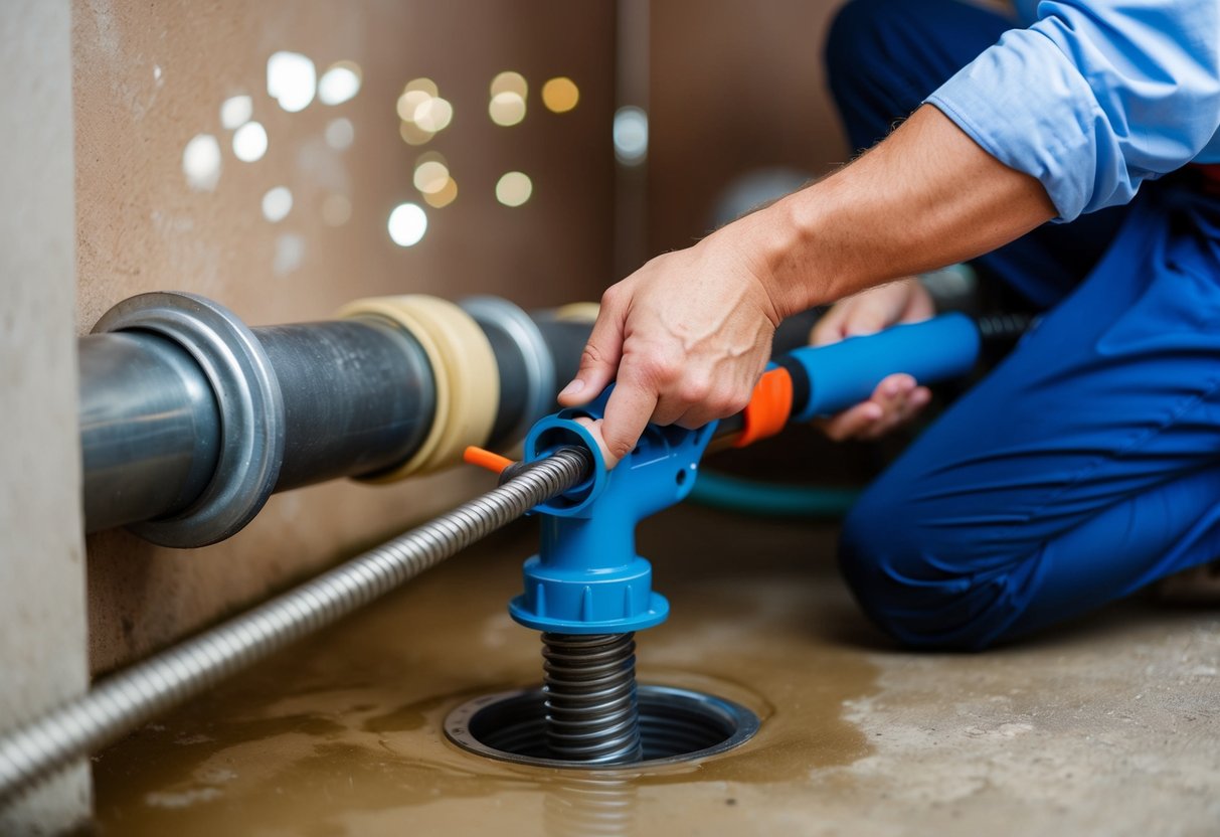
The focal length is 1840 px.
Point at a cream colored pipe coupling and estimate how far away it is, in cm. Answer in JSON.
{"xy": [449, 374], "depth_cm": 119.1}
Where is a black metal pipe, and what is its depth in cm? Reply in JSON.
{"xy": [317, 391], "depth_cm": 106.2}
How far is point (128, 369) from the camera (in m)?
0.959
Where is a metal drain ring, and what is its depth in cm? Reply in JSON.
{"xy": [658, 725], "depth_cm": 117.0}
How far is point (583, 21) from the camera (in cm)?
178.1
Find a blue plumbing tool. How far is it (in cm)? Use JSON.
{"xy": [657, 480], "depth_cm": 107.4}
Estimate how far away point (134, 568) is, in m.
1.123
